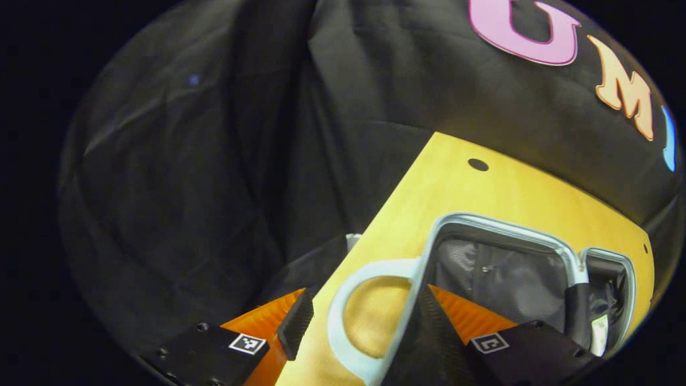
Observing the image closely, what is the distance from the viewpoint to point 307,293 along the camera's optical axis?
127 mm

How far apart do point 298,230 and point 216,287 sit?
37.1 cm

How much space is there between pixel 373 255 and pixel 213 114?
445mm

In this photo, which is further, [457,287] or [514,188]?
[514,188]

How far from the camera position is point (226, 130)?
0.412 m

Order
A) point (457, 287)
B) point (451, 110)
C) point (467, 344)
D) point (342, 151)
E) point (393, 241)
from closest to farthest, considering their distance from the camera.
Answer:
1. point (467, 344)
2. point (457, 287)
3. point (393, 241)
4. point (451, 110)
5. point (342, 151)

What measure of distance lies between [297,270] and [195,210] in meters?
0.493

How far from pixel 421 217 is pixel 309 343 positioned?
256mm

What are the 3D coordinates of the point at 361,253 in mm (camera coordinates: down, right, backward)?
(88, 23, -264)

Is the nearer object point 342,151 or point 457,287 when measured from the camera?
point 457,287

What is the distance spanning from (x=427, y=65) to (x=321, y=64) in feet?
0.995

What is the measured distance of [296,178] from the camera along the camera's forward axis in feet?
2.160

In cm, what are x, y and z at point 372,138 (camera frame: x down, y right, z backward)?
(-20.3, 9.2, -66.5)

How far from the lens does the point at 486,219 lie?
0.718 ft

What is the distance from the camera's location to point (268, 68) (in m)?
0.426

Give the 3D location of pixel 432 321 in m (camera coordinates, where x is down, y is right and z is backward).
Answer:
(0.081, 0.048, -0.090)

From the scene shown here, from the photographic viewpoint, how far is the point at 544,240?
7.16 inches

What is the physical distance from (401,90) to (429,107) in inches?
3.69

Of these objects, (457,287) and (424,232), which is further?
(424,232)

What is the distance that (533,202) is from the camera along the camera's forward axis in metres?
0.321

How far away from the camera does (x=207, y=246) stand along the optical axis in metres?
0.444

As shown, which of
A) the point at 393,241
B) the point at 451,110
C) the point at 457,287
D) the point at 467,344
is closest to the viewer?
the point at 467,344

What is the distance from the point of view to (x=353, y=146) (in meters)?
0.705
